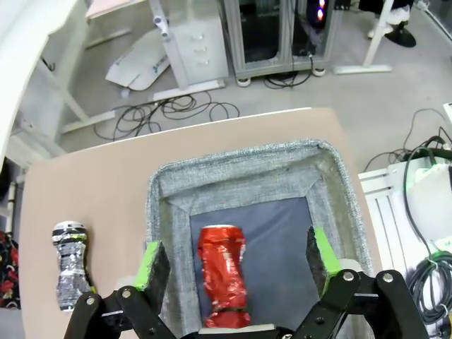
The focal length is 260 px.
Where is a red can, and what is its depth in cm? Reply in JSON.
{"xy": [222, 277], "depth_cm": 26.0}
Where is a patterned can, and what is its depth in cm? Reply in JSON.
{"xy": [71, 264], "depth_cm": 29.3}
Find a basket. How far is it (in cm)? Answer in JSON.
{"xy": [240, 159], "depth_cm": 29.4}
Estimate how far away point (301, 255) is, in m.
0.306
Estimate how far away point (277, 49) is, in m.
1.311
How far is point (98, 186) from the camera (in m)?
0.383
